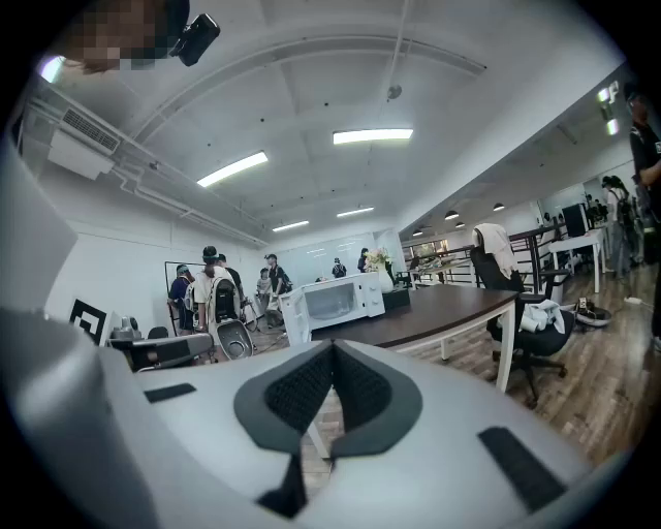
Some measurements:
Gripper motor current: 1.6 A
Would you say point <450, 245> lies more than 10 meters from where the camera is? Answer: No
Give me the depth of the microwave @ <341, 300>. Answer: Around 0.9 meters
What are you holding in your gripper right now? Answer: Nothing
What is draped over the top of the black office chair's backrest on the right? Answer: A white cloth
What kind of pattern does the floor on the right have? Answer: Wood-plank grain
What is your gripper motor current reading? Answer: My gripper motor current reads 1.6 A.
